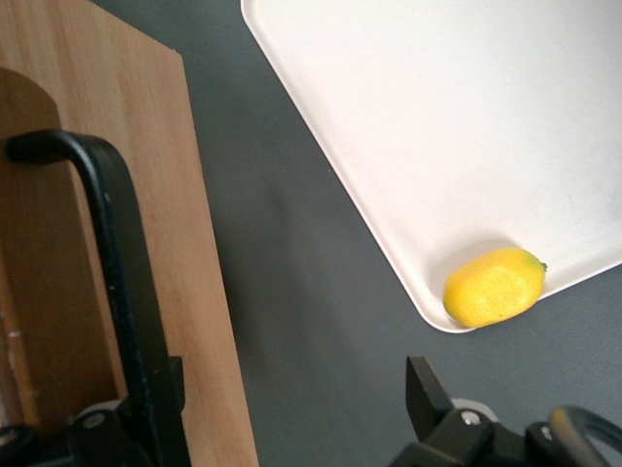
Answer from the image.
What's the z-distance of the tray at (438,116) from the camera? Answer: 322 millimetres
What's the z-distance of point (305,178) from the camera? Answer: 366 millimetres
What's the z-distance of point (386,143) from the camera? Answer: 337 millimetres
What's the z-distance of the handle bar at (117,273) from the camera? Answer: 101 millimetres
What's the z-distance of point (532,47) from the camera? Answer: 295 millimetres
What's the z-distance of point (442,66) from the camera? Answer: 316 millimetres
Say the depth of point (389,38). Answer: 325 millimetres
